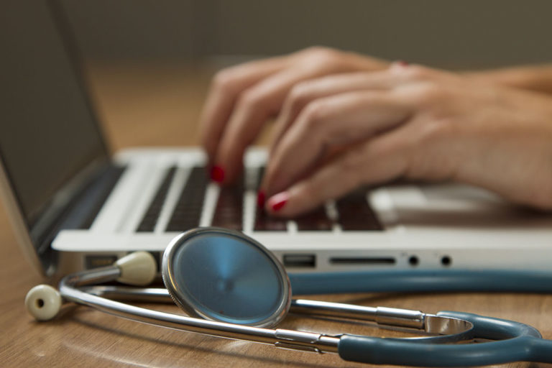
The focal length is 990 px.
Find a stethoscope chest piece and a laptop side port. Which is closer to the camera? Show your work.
Stethoscope chest piece: pixel (226, 278), depth ≈ 34.1 cm
Laptop side port: pixel (362, 260), depth ≈ 38.7 cm
Compare the depths: 34.1 < 38.7
Closer to the camera: stethoscope chest piece
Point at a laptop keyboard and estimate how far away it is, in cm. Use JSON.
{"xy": [238, 205], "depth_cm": 45.8}
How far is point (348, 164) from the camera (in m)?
0.44
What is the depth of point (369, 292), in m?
0.37
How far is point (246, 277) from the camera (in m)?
0.34
